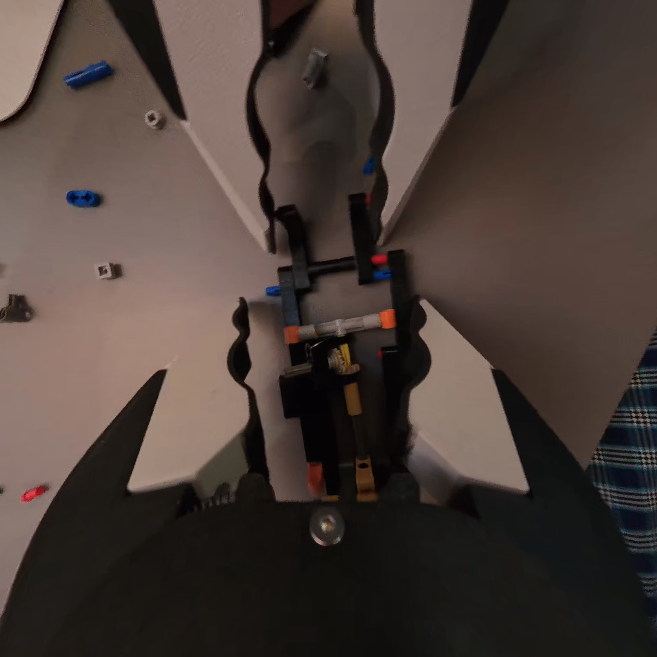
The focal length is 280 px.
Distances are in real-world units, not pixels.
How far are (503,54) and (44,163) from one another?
24.9 centimetres

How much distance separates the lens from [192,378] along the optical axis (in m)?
0.085

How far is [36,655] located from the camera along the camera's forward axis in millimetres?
40

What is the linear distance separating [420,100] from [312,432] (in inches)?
5.58

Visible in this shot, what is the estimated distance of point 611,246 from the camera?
145mm

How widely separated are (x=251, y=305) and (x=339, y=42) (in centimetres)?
14.4

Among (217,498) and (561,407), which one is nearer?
(217,498)

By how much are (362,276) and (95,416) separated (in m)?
0.168

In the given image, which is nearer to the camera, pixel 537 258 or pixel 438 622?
pixel 438 622

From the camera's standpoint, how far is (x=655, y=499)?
145 millimetres

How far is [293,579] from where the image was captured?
43 mm

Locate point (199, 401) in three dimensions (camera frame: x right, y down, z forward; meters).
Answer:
(-0.035, 0.020, 0.077)

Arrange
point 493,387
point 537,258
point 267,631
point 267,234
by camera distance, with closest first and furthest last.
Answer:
point 267,631 < point 493,387 < point 267,234 < point 537,258

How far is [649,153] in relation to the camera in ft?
0.467

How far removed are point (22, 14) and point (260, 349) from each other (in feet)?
0.708

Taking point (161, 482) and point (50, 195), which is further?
point (50, 195)

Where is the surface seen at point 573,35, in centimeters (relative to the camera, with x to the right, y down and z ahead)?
(12.2, -14.6, 14.2)

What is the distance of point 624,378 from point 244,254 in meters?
0.210

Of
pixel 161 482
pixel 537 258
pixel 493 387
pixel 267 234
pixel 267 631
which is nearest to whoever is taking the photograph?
pixel 267 631

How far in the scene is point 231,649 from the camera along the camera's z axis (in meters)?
0.037

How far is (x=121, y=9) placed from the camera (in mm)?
67

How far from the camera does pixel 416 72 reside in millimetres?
82

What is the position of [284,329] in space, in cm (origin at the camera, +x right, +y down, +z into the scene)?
(-2.3, 0.0, 14.5)
